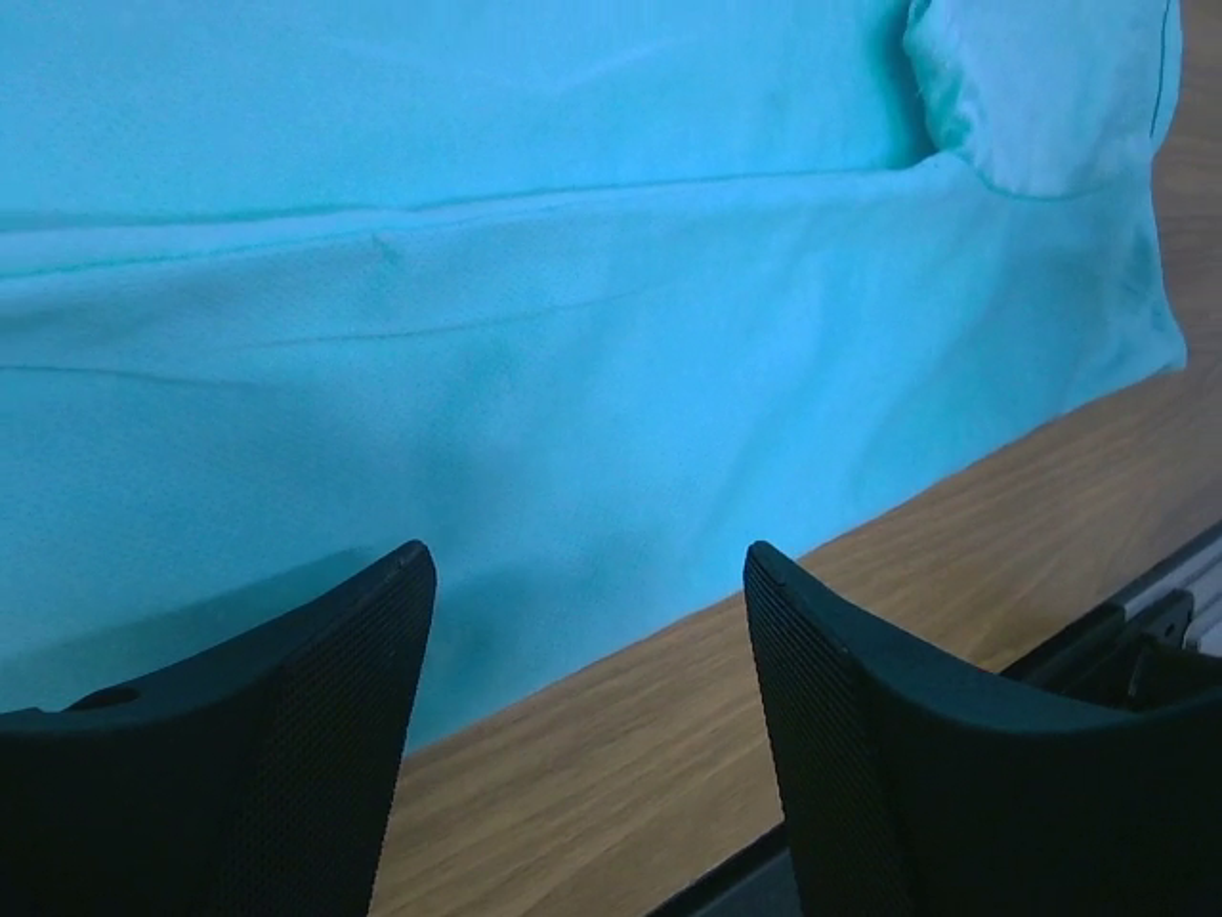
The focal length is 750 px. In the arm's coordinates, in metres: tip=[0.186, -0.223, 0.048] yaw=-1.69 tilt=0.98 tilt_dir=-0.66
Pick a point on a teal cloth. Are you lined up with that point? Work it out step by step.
Teal cloth: at (587, 297)
Spot straight below the gripper: (499, 538)
Offset right in the image ≈ 0.024 m
Offset up in the image ≈ 0.058 m
Image right, in the arm's axes = (cos(yaw), sin(yaw)) = (cos(-1.69), sin(-1.69)) = (-0.119, -0.993)
Image up, in the arm's axes = (-sin(yaw), cos(yaw)) = (0.993, -0.119)
Move = offset right · image right + offset up · image up = 0.024 · (-0.119, -0.993) + 0.058 · (0.993, -0.119) = (0.055, -0.031) m
New position = tip + move = (0.186, -0.223) + (0.055, -0.031) = (0.241, -0.254) m
Distance to move = √(0.055² + (-0.031)²) = 0.063 m
Lined up (within 0.02 m)? 0.063 ≥ 0.02, so no
